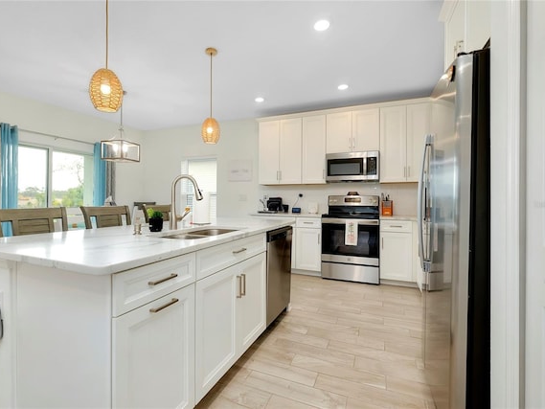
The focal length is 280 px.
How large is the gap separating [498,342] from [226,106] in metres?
4.32

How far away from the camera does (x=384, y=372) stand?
186 centimetres

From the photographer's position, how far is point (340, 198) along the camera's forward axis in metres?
4.20

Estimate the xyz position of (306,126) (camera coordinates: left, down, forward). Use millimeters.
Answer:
(-526, -1240, 4431)

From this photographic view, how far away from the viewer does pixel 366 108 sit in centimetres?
407

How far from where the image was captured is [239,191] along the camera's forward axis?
5.26 metres

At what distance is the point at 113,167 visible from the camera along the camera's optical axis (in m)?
5.15

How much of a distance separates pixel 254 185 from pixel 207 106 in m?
1.58

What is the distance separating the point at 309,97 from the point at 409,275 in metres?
2.83

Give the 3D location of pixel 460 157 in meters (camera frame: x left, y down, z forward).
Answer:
(-0.75, -0.19, 1.14)

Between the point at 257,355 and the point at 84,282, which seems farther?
the point at 257,355

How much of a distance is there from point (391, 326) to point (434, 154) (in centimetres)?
175

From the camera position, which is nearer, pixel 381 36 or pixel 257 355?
pixel 257 355

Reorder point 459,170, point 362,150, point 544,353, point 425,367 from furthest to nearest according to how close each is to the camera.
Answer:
point 362,150 → point 425,367 → point 459,170 → point 544,353

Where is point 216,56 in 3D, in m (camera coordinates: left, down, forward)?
(0.60, -1.58, 2.92)

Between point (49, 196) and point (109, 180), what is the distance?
0.99 m

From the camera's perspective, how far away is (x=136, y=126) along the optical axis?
5.73m

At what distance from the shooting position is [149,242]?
143cm

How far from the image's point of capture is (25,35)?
2.47 m

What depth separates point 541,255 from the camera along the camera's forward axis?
93 centimetres

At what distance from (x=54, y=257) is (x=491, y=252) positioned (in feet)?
5.45

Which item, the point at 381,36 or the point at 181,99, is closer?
the point at 381,36

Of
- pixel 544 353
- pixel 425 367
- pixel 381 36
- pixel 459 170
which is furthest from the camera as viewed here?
pixel 381 36
